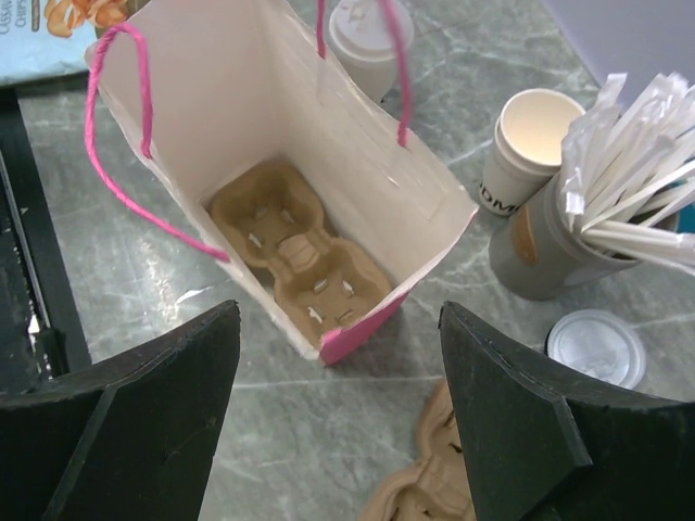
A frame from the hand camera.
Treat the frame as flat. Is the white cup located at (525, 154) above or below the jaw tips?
In the frame, the white cup located at (525, 154) is above the jaw tips.

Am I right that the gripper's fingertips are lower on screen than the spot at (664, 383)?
No.

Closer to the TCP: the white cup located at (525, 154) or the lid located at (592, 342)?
The answer is the white cup.

